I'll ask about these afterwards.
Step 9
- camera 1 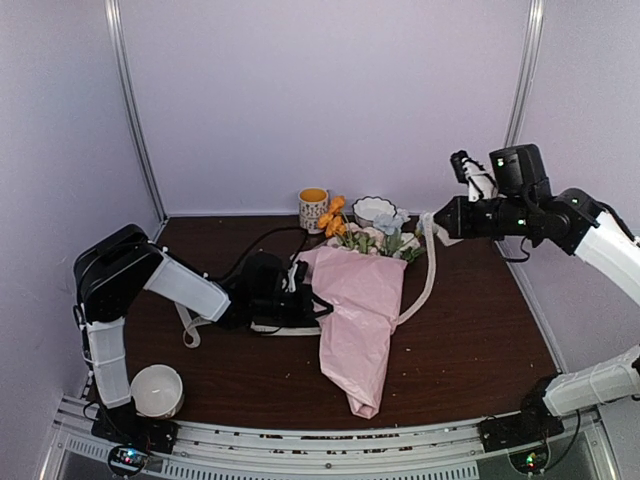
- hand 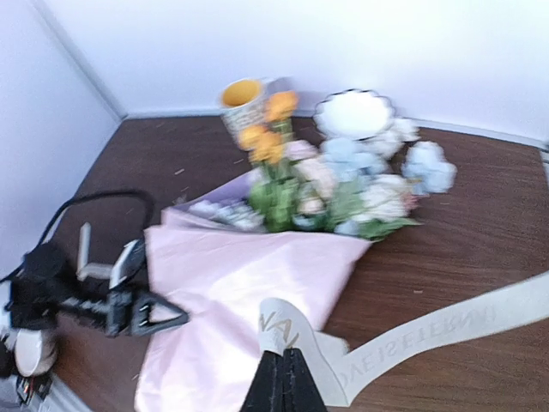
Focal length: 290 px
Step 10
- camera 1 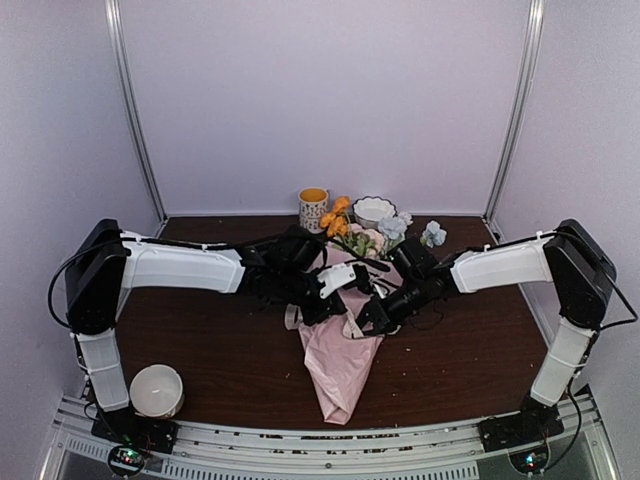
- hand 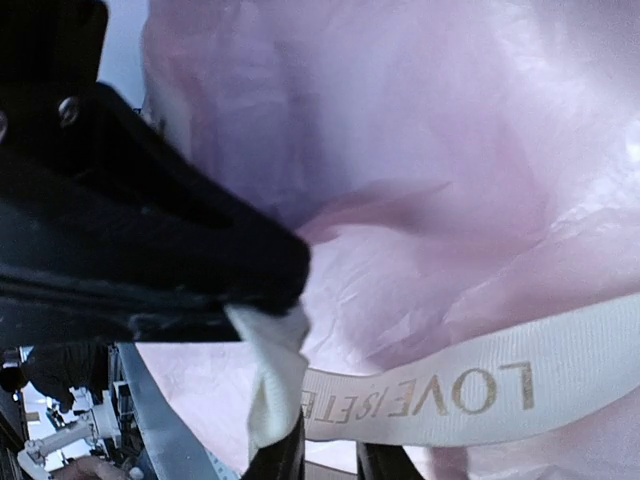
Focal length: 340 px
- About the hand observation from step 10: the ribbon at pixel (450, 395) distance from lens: 6.4 cm
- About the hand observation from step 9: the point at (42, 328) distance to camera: 28.6 cm
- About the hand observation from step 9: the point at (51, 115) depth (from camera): 59.7 cm
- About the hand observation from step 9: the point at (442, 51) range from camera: 39.4 cm
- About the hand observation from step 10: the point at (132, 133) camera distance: 6.3 cm
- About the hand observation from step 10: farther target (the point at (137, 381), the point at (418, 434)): the point at (137, 381)
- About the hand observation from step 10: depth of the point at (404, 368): 7.8 cm
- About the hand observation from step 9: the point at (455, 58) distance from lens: 39.2 cm
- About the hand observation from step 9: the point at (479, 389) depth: 26.0 cm
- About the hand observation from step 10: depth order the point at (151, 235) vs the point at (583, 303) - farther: the point at (583, 303)
